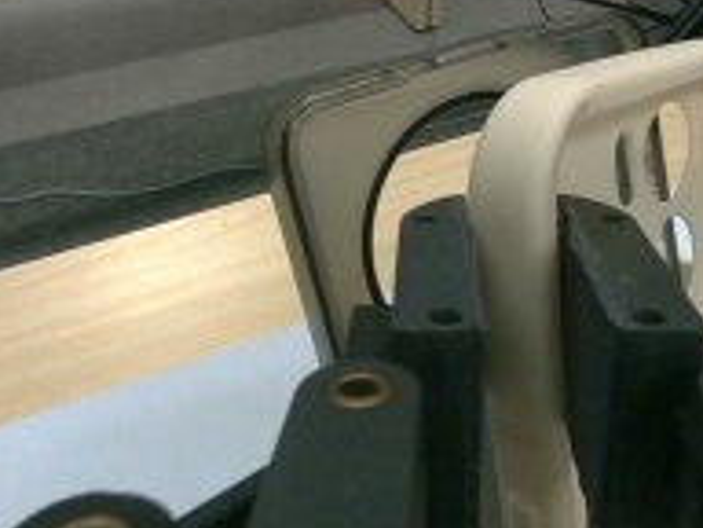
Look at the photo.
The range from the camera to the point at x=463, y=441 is 8.0cm.
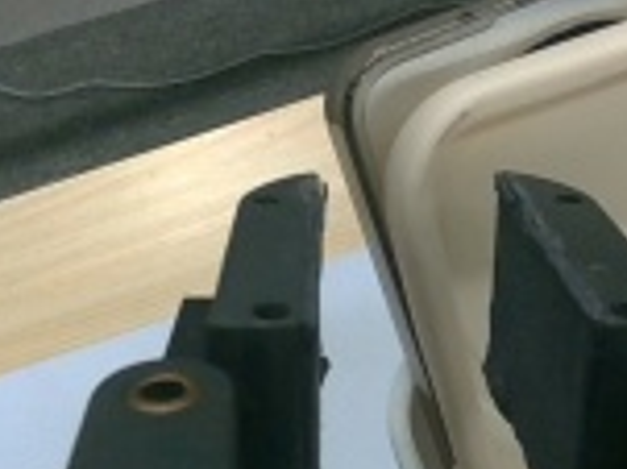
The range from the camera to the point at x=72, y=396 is 26.8cm.
